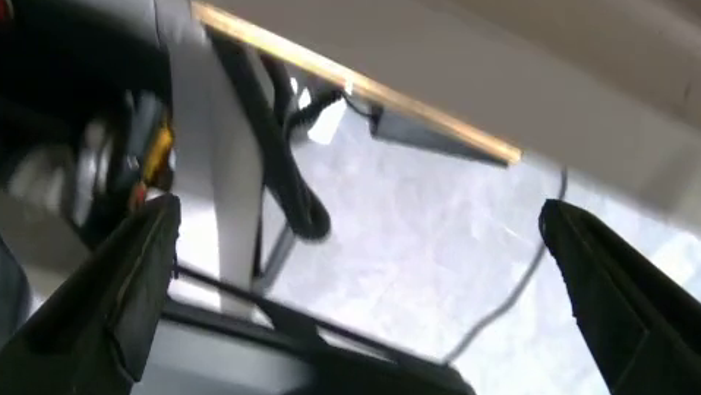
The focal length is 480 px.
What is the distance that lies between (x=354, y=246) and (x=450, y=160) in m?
0.235

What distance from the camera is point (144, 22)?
38.2 centimetres

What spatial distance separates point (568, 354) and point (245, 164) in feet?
3.094

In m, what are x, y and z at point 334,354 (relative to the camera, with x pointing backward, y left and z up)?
(-0.268, 0.009, -0.090)

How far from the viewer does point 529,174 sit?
2.571 ft

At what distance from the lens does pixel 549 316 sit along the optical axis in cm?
99.6

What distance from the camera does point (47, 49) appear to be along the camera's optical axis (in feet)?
1.315

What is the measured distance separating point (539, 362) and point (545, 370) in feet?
0.140

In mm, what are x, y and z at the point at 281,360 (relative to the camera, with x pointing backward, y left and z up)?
(-258, 38, -90)

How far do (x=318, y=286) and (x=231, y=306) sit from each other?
2.188 feet

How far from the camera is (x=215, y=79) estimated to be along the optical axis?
0.398 meters

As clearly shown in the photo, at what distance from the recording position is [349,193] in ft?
2.607

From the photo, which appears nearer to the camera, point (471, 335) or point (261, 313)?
point (261, 313)

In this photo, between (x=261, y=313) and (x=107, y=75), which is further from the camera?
(x=107, y=75)

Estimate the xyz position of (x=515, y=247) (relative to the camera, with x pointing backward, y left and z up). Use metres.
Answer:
(-0.874, -0.298, -0.092)

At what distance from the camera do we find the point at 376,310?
0.979 metres

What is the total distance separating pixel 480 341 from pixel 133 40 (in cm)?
91.6

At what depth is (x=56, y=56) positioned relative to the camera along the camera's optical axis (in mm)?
406

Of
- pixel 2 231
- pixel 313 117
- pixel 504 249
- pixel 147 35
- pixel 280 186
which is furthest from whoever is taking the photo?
pixel 504 249

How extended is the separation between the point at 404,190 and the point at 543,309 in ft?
1.411

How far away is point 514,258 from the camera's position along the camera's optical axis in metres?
0.889

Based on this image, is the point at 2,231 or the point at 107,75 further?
the point at 107,75

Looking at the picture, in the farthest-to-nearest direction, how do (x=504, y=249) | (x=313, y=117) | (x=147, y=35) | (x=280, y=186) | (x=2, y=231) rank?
(x=504, y=249) > (x=313, y=117) > (x=280, y=186) > (x=147, y=35) > (x=2, y=231)
